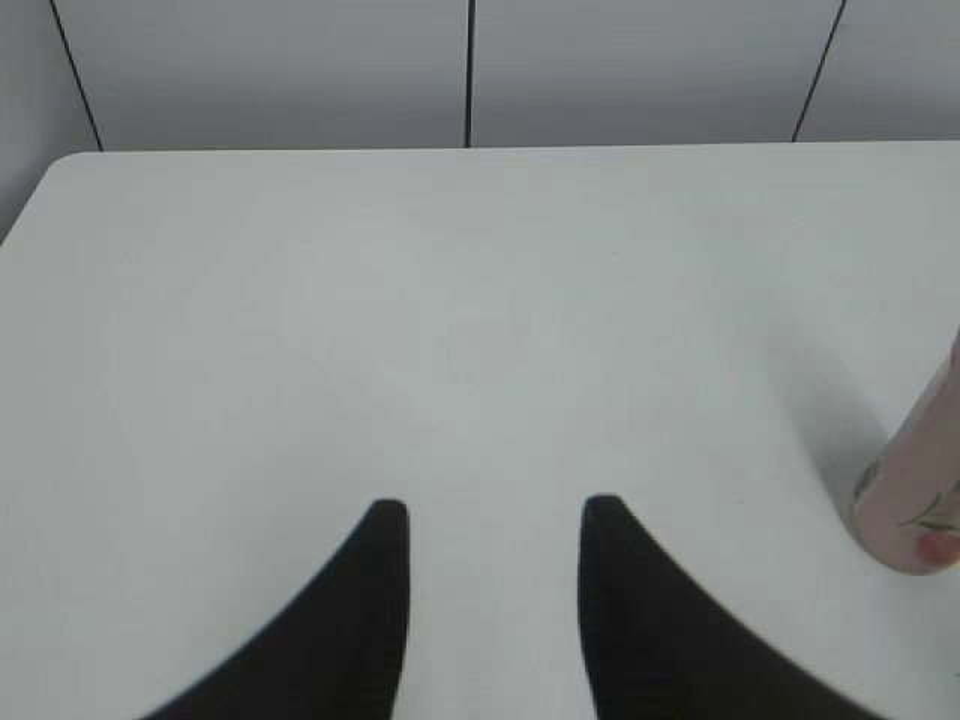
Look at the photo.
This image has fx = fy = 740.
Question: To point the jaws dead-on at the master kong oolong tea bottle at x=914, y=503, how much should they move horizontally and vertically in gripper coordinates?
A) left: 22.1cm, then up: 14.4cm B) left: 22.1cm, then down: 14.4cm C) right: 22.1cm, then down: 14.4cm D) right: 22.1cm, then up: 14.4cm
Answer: C) right: 22.1cm, then down: 14.4cm

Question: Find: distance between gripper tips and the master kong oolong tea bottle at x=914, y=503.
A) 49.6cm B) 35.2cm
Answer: B) 35.2cm

